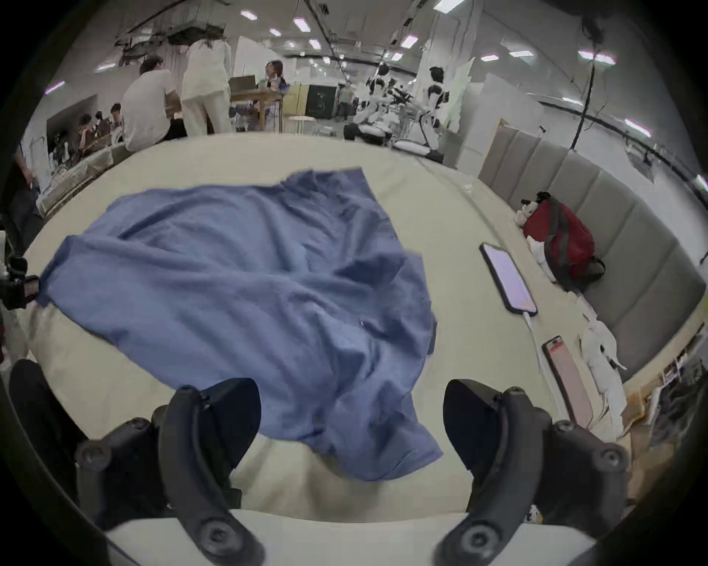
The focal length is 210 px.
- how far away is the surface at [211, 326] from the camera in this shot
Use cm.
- Roughly 15.0 cm from the viewpoint.
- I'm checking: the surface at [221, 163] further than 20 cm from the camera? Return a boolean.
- True
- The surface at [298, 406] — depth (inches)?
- It's about 5.2 in away.
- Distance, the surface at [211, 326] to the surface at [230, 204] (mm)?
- Straight line: 232 mm.
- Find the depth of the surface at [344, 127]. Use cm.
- 286.8 cm or so.
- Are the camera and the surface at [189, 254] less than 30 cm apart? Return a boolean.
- True
